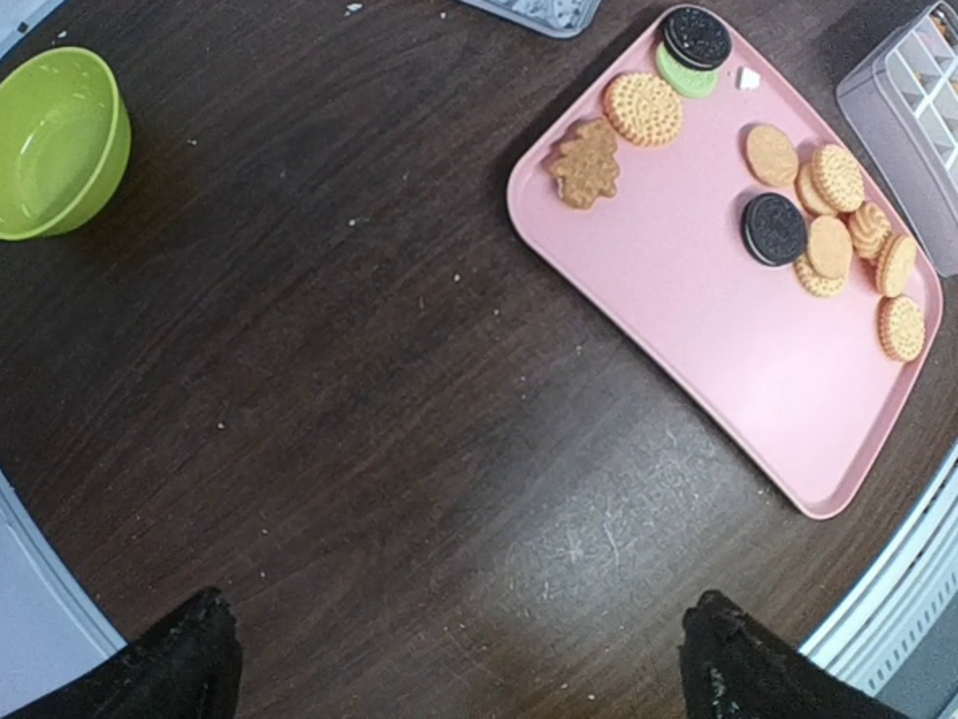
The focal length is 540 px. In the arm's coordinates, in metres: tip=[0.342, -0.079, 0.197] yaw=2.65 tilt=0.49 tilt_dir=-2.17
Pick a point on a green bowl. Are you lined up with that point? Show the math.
Green bowl: at (50, 136)
Spot straight below the gripper: (438, 470)
Gap right in the picture ≈ -0.243 m
Gap up in the picture ≈ 0.192 m
Picture right, in the arm's axes = (cos(yaw), sin(yaw)) = (cos(2.65), sin(2.65)) = (-0.882, 0.472)
Picture up, in the arm's axes = (-sin(yaw), cos(yaw)) = (-0.472, -0.882)
Move = gap right × picture right + gap up × picture up = -0.243 × (-0.882, 0.472) + 0.192 × (-0.472, -0.882) = (0.124, -0.284) m
Target = tip + move = (0.342, -0.079) + (0.124, -0.284) = (0.466, -0.363) m
Length of the move = √(0.124² + (-0.284)²) = 0.310 m
Lined up (within 0.02 m)? 0.310 ≥ 0.02, so no
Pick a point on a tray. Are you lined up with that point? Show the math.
Tray: at (784, 364)
Spot straight below the gripper: (438, 470)
Gap right in the picture ≈ 0.214 m
Gap up in the picture ≈ 0.057 m
Picture right, in the arm's axes = (cos(yaw), sin(yaw)) = (cos(2.65), sin(2.65)) = (-0.882, 0.472)
Picture up, in the arm's axes = (-sin(yaw), cos(yaw)) = (-0.472, -0.882)
Move = gap right × picture right + gap up × picture up = 0.214 × (-0.882, 0.472) + 0.057 × (-0.472, -0.882) = (-0.216, 0.051) m
Target = tip + move = (0.342, -0.079) + (-0.216, 0.051) = (0.126, -0.028) m
Length of the move = √((-0.216)² + 0.051²) = 0.222 m
Lined up (within 0.02 m)? 0.222 ≥ 0.02, so no
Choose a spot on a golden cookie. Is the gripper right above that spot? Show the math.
Golden cookie: at (640, 100)
Spot straight below the gripper: (438, 470)
Gap right in the picture ≈ 0.116 m
Gap up in the picture ≈ 0.209 m
Picture right, in the arm's axes = (cos(yaw), sin(yaw)) = (cos(2.65), sin(2.65)) = (-0.882, 0.472)
Picture up, in the arm's axes = (-sin(yaw), cos(yaw)) = (-0.472, -0.882)
Move = gap right × picture right + gap up × picture up = 0.116 × (-0.882, 0.472) + 0.209 × (-0.472, -0.882) = (-0.201, -0.130) m
Target = tip + move = (0.342, -0.079) + (-0.201, -0.130) = (0.141, -0.209) m
Length of the move = √((-0.201)² + (-0.130)²) = 0.239 m
Lined up (within 0.02 m)? 0.239 ≥ 0.02, so no
